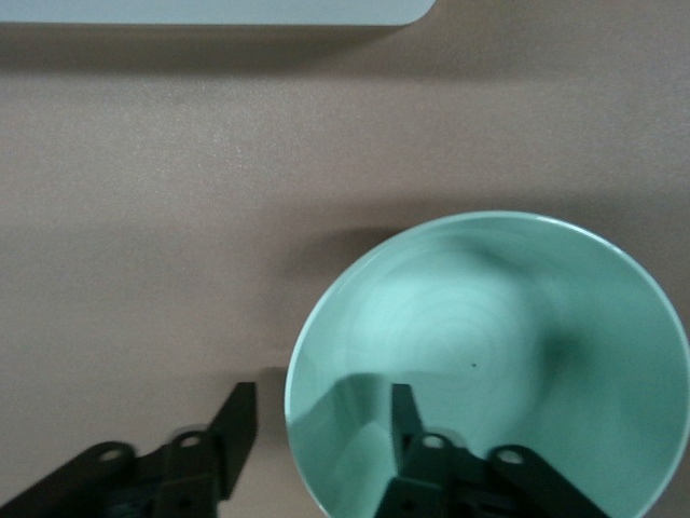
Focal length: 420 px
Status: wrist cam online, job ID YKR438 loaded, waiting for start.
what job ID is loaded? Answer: The loaded job ID is YKR438.
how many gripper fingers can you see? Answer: Two gripper fingers are visible.
How far into the scene is the bowl at [485, 325], counting from the camera (centimeters)? Answer: 16.5cm
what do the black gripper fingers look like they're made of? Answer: Probably rigid black plastic
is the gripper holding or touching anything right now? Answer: It isn't clearly gripping anything, but one jaw reaches over the inside of the round mint-green dish and may be touching it.
